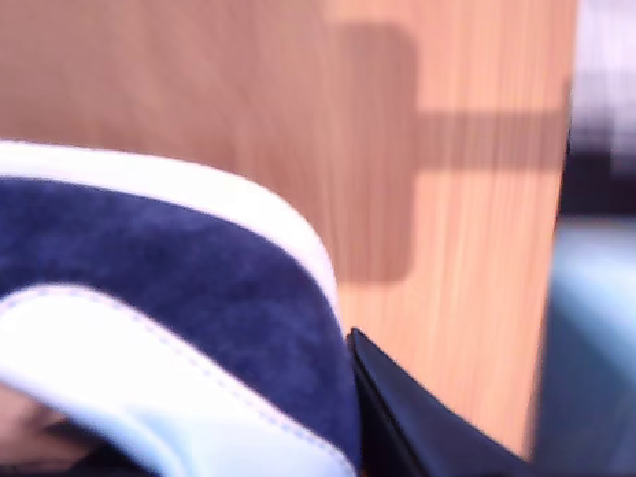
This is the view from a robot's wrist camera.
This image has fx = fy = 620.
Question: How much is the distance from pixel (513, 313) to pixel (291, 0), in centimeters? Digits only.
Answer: 10.0

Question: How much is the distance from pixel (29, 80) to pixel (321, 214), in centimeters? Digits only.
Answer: 8.2

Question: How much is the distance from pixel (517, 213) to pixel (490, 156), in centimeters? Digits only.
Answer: 1.7

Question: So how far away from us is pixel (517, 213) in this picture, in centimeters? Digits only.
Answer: 16.4

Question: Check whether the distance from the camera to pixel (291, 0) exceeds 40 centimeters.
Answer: No

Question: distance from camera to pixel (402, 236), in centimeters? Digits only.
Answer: 16.5

